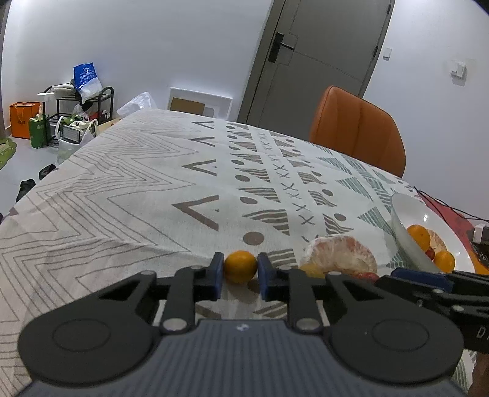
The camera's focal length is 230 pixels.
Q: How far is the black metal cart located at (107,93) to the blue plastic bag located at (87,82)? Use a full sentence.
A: distance from the black metal cart located at (107,93) to the blue plastic bag located at (87,82) is roughly 20.4 cm
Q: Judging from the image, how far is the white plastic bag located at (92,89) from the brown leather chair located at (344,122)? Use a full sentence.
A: The segment joining the white plastic bag located at (92,89) and the brown leather chair located at (344,122) has a length of 160.9 cm.
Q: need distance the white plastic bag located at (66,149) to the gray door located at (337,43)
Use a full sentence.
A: In the real scene, the white plastic bag located at (66,149) and the gray door located at (337,43) are separated by 204.0 cm, point to point.
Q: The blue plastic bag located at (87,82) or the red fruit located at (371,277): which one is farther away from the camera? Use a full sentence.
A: Of the blue plastic bag located at (87,82) and the red fruit located at (371,277), the one with the larger depth is the blue plastic bag.
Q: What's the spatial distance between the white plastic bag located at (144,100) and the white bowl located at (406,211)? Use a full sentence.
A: Going straight from the white plastic bag located at (144,100) to the white bowl located at (406,211) covers 153.0 cm.
